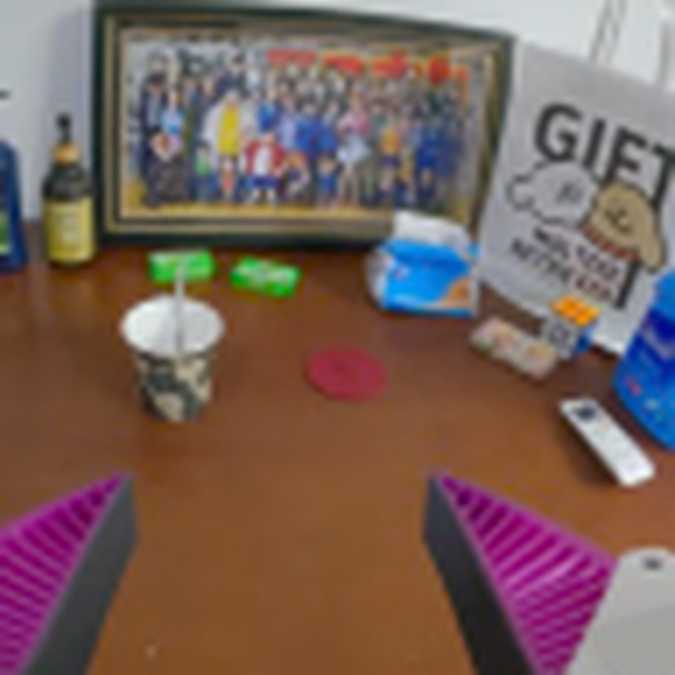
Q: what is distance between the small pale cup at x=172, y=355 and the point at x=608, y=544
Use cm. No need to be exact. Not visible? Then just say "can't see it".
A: 44 cm.
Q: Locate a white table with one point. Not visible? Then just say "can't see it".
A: can't see it
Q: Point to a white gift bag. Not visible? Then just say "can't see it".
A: x=608, y=186
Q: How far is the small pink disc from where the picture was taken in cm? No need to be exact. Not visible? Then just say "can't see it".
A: 70 cm.
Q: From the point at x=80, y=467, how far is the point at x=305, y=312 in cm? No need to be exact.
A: 36 cm.
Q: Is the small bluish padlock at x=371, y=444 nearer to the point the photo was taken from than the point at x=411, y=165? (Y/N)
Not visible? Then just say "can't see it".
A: can't see it
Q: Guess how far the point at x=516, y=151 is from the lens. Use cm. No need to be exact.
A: 79 cm.
